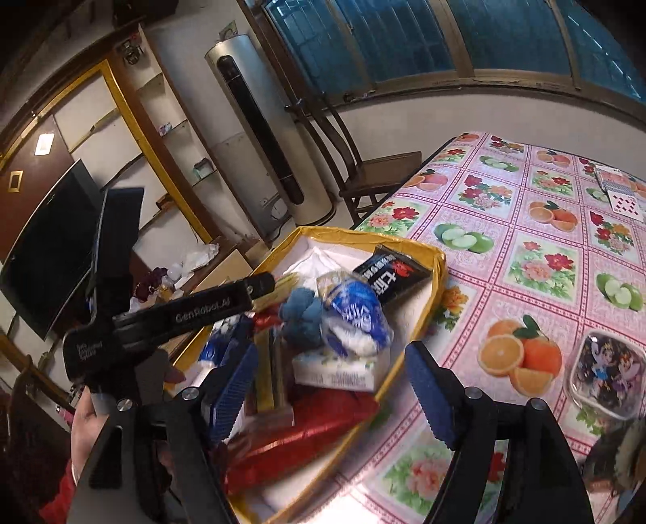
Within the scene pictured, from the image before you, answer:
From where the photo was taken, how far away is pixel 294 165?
5.753 ft

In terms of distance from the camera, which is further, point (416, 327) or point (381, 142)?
point (381, 142)

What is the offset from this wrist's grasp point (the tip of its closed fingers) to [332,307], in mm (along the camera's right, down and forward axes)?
(2, -11, 82)

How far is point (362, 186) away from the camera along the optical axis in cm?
119.2

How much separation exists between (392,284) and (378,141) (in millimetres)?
1565

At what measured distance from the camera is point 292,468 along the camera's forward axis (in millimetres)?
154

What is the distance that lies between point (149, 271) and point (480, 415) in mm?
2147

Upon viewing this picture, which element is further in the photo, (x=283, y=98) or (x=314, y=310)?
(x=283, y=98)

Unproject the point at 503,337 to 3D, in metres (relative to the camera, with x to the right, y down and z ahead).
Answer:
(0.170, 0.059, 0.195)

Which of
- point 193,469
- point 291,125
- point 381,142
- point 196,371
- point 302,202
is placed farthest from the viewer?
point 302,202

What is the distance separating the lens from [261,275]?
0.655 ft

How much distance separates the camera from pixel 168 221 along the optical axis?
162.0cm

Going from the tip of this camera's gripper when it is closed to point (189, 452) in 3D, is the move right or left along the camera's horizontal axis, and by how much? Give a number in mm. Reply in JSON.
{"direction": "left", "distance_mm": 40}

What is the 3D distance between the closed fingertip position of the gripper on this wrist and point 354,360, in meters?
0.064

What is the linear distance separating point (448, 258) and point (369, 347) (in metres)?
0.178

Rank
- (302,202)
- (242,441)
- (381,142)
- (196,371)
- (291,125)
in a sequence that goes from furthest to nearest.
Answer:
(302,202), (291,125), (381,142), (196,371), (242,441)

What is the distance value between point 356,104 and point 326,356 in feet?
5.593

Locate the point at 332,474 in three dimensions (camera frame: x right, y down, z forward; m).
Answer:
(0.003, 0.171, 0.166)

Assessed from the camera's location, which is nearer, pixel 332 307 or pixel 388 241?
pixel 332 307

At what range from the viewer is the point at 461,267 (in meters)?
0.273

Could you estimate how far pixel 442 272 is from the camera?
9.14 inches

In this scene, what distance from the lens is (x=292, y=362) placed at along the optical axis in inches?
8.26

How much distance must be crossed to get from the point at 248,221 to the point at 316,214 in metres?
0.580

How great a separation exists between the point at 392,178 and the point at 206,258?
134.5 centimetres

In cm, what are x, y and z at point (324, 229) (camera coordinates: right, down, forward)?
(-0.7, -6.9, 35.3)

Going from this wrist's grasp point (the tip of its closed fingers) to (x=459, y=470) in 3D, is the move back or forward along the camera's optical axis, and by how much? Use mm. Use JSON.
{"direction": "back", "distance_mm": 86}

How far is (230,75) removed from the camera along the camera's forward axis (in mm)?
1193
